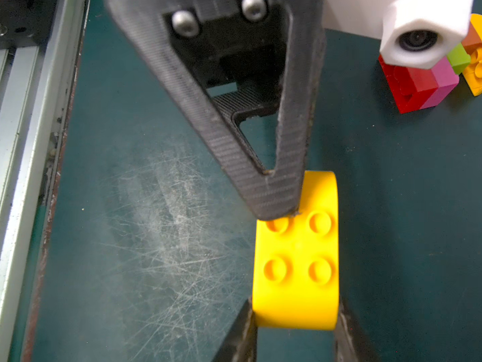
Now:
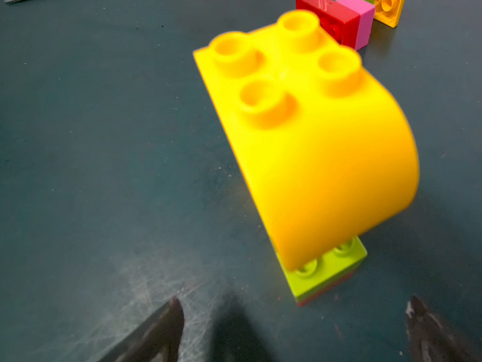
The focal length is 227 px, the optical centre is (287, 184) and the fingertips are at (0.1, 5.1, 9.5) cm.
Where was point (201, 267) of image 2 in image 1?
[223, 246]
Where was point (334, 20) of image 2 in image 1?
[413, 86]
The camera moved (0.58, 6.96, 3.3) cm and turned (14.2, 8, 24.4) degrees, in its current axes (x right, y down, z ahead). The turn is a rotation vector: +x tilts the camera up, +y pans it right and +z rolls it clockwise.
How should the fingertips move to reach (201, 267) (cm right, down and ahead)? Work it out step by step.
Same point in image 1: (223, 246)
Lens distortion: small
Without the rotation = (223, 246) rotated by (-14.2, -8, -24.4) degrees = (228, 349)
Disparity in y = 349 − 267 = 82 px
Pixels from centre = 349 − 184 = 165 px
Depth = (focal length × move down − pixels from centre × move ahead) ÷ disparity = (227 × 6.96 − 165 × 3.3) ÷ 82 = (1579.92 − 544.5) ÷ 82 = 1035.42 ÷ 82 = 12.6 cm
Right of the camera ≈ -4.8 cm
Down from the camera ≈ 4.4 cm
Offset = (right, down, depth) − fingertips = (-4.8, 4.4, 12.6) − (0.1, 5.1, 9.5) = (-4.9, -0.7, 3.1) cm
Would the fingertips close on that exact spot? no
